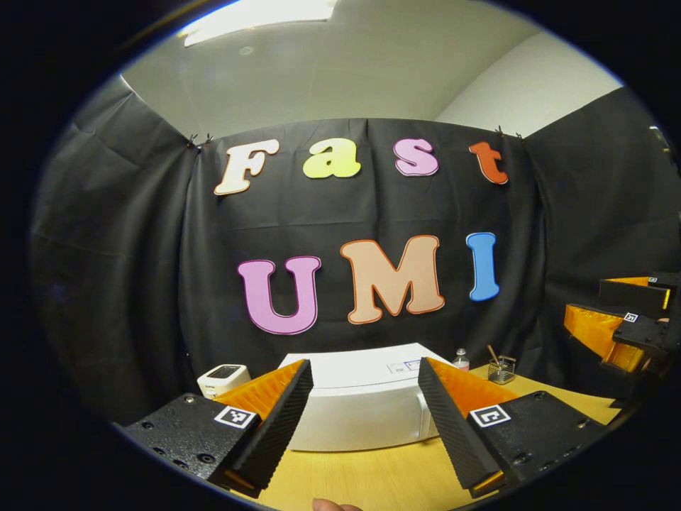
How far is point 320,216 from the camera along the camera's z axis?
30.46 inches

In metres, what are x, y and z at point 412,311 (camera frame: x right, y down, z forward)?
(0.238, 0.215, 0.707)

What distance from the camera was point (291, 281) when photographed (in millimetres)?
734

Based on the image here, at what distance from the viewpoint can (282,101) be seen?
5.440 ft

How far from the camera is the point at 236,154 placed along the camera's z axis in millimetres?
859

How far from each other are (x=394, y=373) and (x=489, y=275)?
0.587 m

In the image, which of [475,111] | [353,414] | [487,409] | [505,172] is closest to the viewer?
[487,409]

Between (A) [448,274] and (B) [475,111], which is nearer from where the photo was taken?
(A) [448,274]

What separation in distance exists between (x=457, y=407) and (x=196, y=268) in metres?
0.883

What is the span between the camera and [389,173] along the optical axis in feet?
2.665

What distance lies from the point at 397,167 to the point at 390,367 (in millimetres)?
791

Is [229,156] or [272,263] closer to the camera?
[272,263]

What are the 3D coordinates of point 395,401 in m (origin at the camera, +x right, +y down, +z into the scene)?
(0.090, 0.296, 0.317)

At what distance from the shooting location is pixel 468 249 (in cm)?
73.6

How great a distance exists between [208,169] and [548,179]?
165.8 cm

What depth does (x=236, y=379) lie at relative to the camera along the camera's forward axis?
532mm

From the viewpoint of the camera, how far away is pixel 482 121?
136.0 cm

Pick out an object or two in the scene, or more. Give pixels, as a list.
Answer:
- wooden table [370,475]
- clear glass container [501,369]
